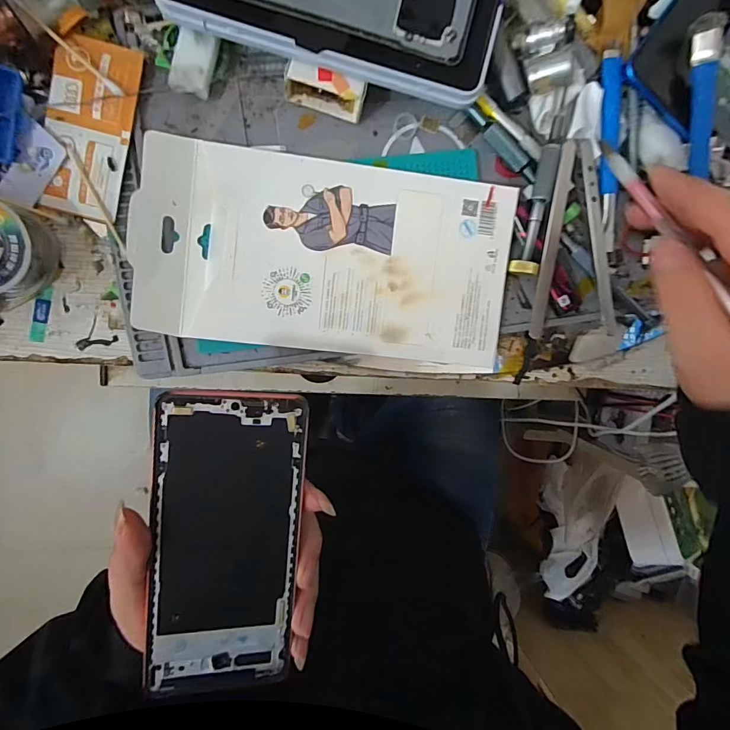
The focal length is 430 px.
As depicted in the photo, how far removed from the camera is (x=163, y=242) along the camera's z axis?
0.848 ft

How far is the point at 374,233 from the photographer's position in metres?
0.276

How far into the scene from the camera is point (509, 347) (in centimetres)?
30.8

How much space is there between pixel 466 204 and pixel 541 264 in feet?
0.211

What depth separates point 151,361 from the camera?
0.920 ft

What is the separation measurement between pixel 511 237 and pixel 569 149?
66 millimetres

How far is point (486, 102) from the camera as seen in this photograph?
0.277 m

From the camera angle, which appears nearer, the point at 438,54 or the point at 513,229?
the point at 438,54

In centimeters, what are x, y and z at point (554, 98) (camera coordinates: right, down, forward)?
(12.2, -17.2, 27.6)

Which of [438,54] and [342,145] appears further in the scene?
[342,145]

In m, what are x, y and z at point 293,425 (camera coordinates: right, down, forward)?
(-0.038, 0.032, 0.228)

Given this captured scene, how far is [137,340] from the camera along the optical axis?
10.82 inches

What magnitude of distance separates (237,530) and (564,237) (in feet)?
0.919

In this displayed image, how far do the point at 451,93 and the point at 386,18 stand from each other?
0.055 metres

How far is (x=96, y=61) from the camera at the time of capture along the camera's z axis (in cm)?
25.3

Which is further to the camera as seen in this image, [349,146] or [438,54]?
[349,146]

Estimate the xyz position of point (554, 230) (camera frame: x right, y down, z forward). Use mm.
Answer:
(125, -89, 282)

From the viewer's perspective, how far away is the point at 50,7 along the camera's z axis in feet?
0.801

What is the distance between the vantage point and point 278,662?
0.243m

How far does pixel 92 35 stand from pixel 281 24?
4.64 inches

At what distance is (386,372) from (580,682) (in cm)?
69.3
